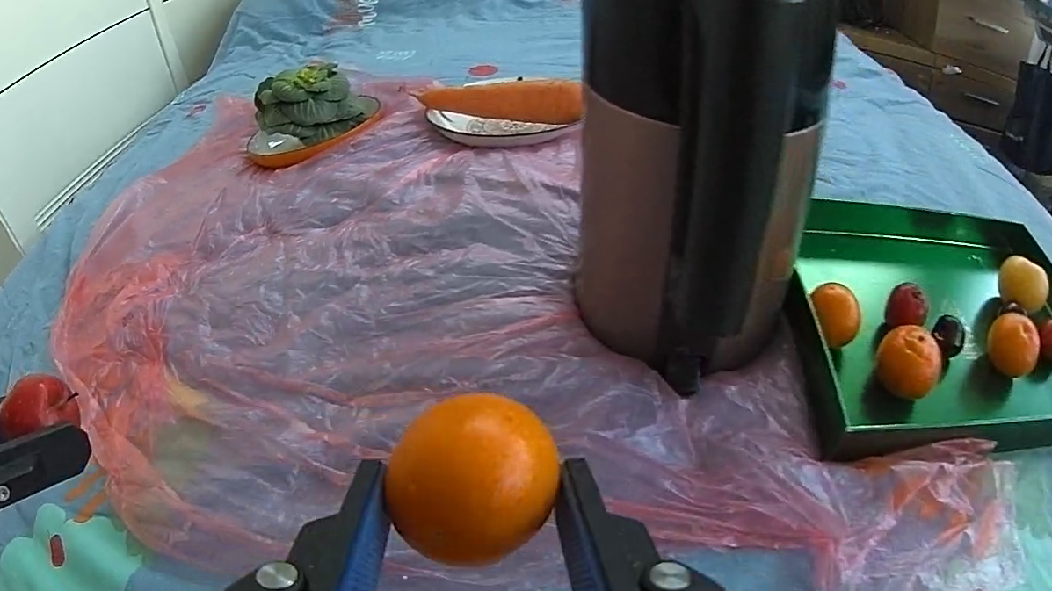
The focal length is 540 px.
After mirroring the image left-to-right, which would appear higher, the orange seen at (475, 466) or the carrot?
The carrot

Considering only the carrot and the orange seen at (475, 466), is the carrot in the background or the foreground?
The background

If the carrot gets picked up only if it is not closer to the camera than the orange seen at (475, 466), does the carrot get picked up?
Yes

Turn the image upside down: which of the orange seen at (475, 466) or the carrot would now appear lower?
The carrot

